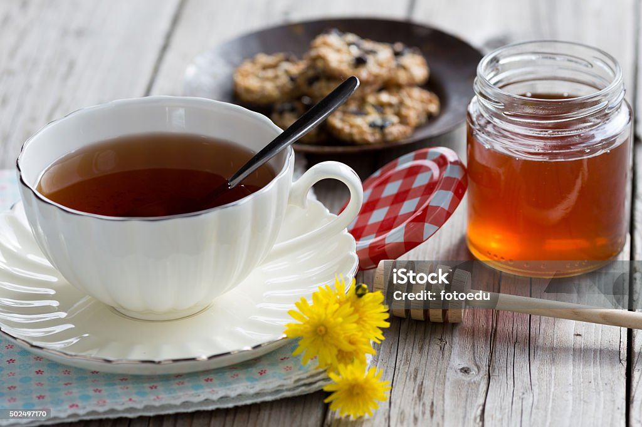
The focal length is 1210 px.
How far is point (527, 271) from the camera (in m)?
0.487
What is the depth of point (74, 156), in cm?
45.5
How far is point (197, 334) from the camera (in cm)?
43.0
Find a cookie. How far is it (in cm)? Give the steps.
Position in the image: (384, 115)
Edges: (328, 129), (437, 101)
Size in pixels = √((437 - 328)² + (129 - 101)²) = 113 px
Physical size ≈ 5.5 cm
Depth = focal length × physical size / size in pixels = 1210 × 5.5 / 113 = 58.9 cm
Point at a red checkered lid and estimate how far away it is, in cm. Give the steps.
Position in the image: (407, 203)
Edges: (358, 256), (456, 153)
Size in pixels = √((456 - 358)² + (256 - 153)²) = 142 px
Physical size ≈ 5.8 cm
Depth = focal length × physical size / size in pixels = 1210 × 5.8 / 142 = 49.4 cm
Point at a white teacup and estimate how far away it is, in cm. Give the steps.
Position in the image: (168, 242)
Edges: (27, 216), (362, 201)
Size in pixels = √((362 - 27)² + (216 - 201)²) = 335 px
Physical size ≈ 11.7 cm
Depth = focal length × physical size / size in pixels = 1210 × 11.7 / 335 = 42.3 cm
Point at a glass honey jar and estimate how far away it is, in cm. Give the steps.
Position in the image: (547, 158)
Edges: (545, 275), (552, 41)
Size in pixels = √((552 - 545)² + (275 - 41)²) = 234 px
Physical size ≈ 9.3 cm
Depth = focal length × physical size / size in pixels = 1210 × 9.3 / 234 = 48.1 cm
